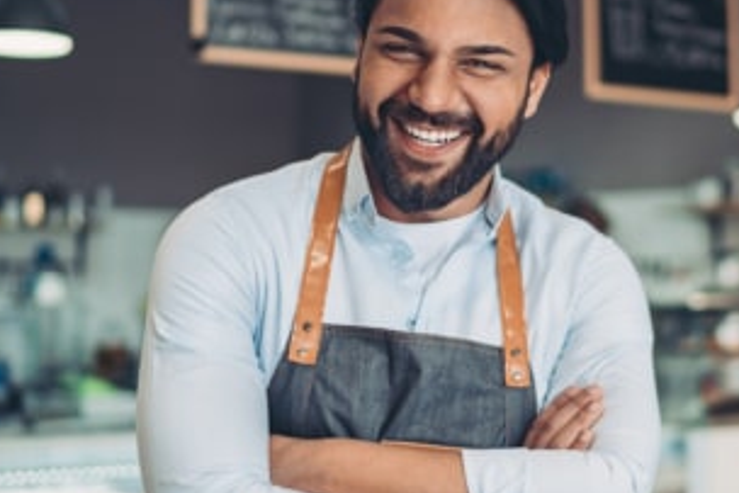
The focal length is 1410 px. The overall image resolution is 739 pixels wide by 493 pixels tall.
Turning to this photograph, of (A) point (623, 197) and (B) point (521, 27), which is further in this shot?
(A) point (623, 197)

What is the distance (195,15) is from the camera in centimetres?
375

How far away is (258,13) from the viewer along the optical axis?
3.85 metres

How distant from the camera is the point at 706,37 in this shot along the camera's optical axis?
15.0ft

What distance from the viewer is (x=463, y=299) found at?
1.55 m

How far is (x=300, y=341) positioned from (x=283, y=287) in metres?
0.06

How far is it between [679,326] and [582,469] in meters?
4.49

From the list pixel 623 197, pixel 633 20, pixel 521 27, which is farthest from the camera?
pixel 623 197

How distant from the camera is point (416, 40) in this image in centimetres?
143

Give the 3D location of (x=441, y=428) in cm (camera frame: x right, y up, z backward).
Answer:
(8, -19, -150)

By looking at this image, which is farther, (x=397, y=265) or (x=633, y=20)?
(x=633, y=20)

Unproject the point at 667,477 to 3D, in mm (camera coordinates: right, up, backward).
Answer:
(855, -665, -3974)

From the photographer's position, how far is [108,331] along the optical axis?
25.3ft

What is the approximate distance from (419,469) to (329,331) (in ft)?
0.61

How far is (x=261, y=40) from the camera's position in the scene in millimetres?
3864

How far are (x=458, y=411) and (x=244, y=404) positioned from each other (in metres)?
0.23

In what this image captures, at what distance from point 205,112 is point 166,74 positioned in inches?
12.3

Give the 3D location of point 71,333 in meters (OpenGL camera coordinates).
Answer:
(-1.57, -0.47, -7.62)

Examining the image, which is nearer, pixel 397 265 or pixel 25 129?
pixel 397 265

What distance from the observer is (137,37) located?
805cm

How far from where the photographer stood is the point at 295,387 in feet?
4.90

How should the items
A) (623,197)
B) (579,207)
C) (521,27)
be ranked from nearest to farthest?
1. (521,27)
2. (579,207)
3. (623,197)

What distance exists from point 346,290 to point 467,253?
0.48ft
